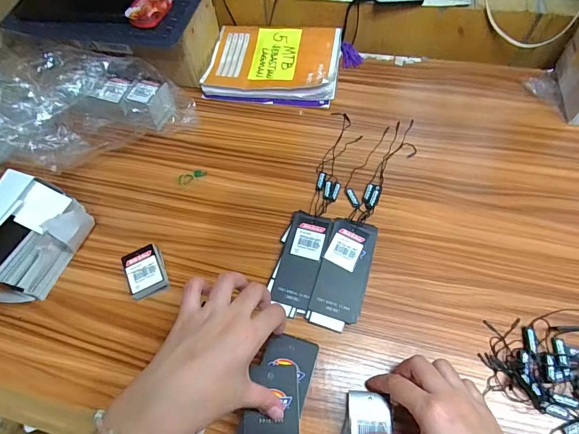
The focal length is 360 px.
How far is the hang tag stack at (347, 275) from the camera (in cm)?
39.8
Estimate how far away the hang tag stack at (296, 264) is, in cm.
41.0
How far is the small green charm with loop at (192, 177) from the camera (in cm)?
48.5
